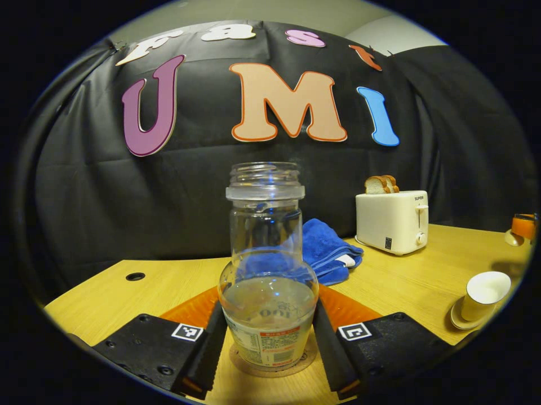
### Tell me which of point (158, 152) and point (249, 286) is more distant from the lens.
point (158, 152)

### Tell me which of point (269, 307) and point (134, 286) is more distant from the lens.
point (134, 286)

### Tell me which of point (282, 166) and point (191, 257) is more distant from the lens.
point (191, 257)

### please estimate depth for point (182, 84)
about 14.3 in

